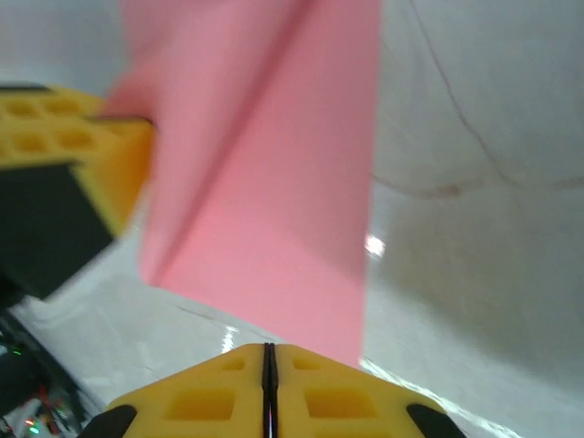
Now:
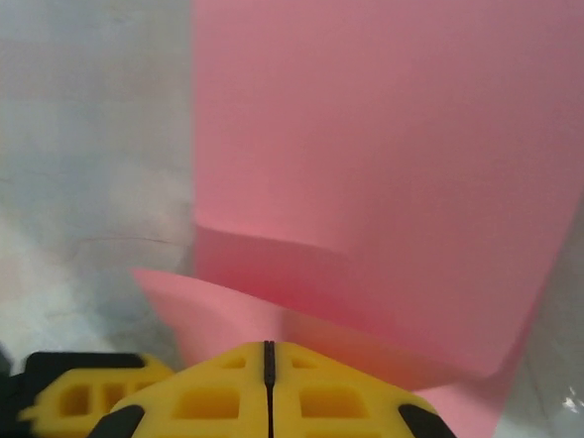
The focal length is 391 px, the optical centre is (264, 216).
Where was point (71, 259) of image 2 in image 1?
hidden
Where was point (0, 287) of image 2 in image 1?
hidden
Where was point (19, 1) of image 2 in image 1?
out of view
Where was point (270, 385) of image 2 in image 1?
on the gripper
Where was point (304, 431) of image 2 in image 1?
on the gripper
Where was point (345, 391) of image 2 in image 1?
on the gripper
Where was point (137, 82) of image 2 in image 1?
out of view
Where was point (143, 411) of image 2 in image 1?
on the gripper
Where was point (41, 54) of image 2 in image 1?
out of view
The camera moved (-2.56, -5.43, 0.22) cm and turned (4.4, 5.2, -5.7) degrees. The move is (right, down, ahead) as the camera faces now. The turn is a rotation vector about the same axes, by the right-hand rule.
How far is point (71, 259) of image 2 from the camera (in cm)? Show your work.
Same point in image 1: hidden, so can't triangulate
Depth ~ 19.7 cm
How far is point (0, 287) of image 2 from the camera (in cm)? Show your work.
Same point in image 1: hidden, so can't triangulate
Depth ~ 27.9 cm
